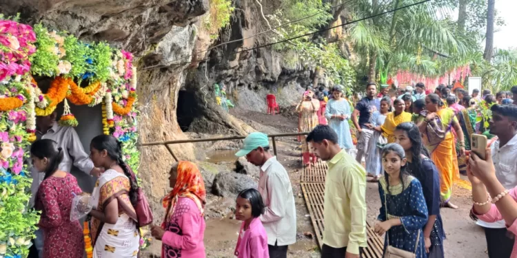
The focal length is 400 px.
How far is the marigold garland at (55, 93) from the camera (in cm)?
382.0
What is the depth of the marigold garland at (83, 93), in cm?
406.2
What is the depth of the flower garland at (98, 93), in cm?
438.3
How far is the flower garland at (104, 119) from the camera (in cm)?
469.5
